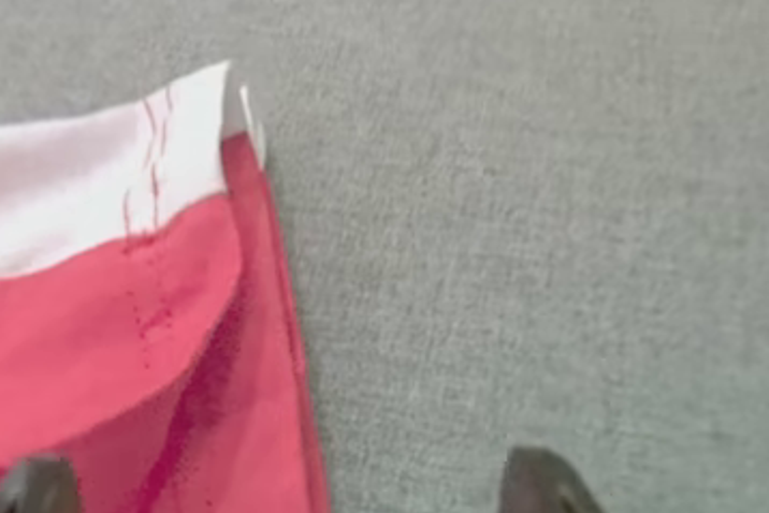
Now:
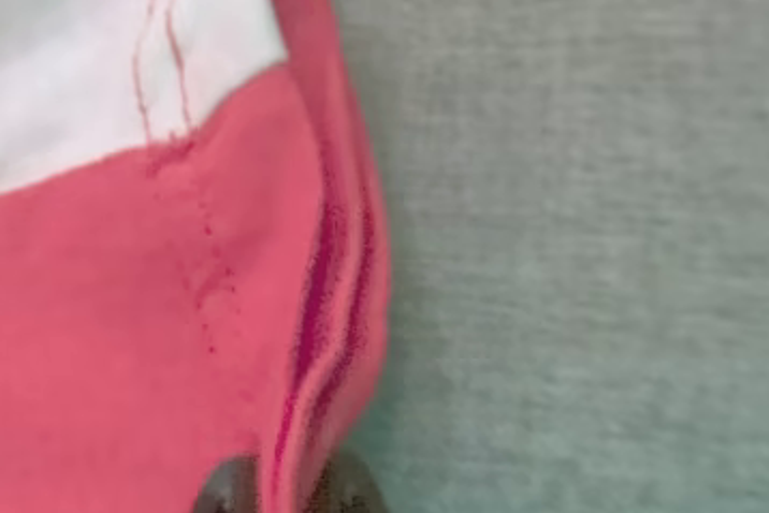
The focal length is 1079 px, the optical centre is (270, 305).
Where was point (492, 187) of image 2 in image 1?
[397, 344]
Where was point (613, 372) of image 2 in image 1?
[463, 470]
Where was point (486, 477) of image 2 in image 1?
out of view
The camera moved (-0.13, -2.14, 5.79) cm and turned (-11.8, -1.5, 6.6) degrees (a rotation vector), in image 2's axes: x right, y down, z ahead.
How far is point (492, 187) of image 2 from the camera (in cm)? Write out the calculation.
Match in image 1: (397, 344)
Lens distortion: small
Without the rotation = (397, 344) rotated by (11.8, 1.5, -6.6) degrees = (419, 103)
Parallax in y = 103 − 187 = -84 px
Pixels from centre = 103 − 305 = -202 px
Depth = (focal length × move down − pixels from centre × move ahead) / parallax = (1079 × (-2.14) − (-202) × 5.79) / (-84) = (-2309.06 − (-1169.58)) / (-84) = -1139.48 / (-84) = 13.6 cm
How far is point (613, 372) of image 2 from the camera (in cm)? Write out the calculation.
Match in image 1: (463, 470)
Lens distortion: small
Without the rotation = (463, 470) rotated by (11.8, 1.5, -6.6) degrees = (496, 222)
Parallax in y = 222 − 372 = -150 px
Pixels from centre = 222 − 305 = -83 px
Depth = (focal length × move down − pixels from centre × move ahead) / parallax = (1079 × (-2.14) − (-83) × 5.79) / (-150) = (-2309.06 − (-480.57)) / (-150) = -1828.49 / (-150) = 12.2 cm
